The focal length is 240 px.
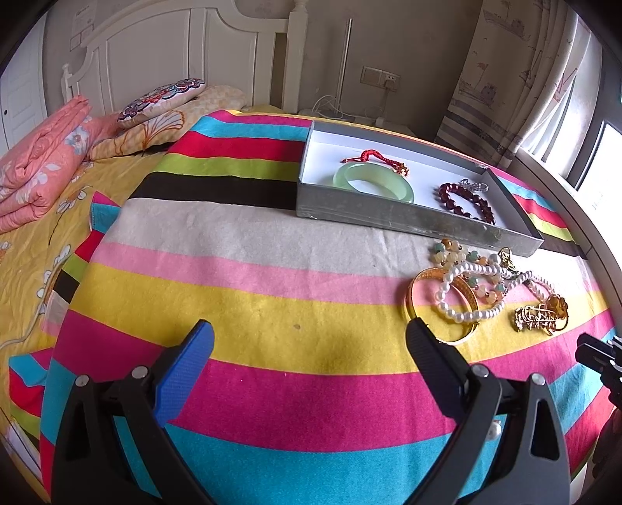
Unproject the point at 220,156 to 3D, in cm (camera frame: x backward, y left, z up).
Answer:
(-25.6, 10.7, 11.9)

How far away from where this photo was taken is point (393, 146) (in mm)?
295

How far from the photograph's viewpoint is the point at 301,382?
0.367 ft

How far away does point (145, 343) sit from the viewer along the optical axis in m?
0.110

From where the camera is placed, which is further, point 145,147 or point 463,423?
point 145,147

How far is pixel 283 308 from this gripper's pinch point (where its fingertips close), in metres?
0.018

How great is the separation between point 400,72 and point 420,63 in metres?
0.110

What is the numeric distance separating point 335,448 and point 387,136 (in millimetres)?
339

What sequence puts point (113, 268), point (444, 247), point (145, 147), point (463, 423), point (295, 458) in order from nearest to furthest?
point (463, 423)
point (295, 458)
point (113, 268)
point (444, 247)
point (145, 147)

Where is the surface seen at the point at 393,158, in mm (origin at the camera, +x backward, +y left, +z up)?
(-298, -116, 135)

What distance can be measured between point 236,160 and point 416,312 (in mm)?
238

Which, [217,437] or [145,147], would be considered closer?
[217,437]

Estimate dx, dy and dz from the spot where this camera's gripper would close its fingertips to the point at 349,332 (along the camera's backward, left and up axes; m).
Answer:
(-0.003, -0.023, -0.010)

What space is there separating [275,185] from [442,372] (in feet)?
0.675

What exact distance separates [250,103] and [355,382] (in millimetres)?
1111

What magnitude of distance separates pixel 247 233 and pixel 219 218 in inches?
1.24

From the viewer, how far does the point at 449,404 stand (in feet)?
0.201

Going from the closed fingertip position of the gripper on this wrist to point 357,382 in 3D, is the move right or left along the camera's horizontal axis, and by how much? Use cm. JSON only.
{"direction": "right", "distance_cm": 2.5}

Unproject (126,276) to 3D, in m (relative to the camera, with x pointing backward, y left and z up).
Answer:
(-0.136, 0.133, -0.015)

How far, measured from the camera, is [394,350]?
128mm

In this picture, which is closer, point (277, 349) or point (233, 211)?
point (277, 349)

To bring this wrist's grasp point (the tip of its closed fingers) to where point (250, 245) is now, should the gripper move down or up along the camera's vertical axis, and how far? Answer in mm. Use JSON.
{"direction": "up", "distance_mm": 42}

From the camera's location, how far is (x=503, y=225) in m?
0.237

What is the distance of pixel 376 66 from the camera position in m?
0.769

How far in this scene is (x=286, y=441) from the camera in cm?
9.0

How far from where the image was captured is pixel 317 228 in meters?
0.187

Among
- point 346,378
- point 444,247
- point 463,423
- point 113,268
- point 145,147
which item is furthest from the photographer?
point 145,147
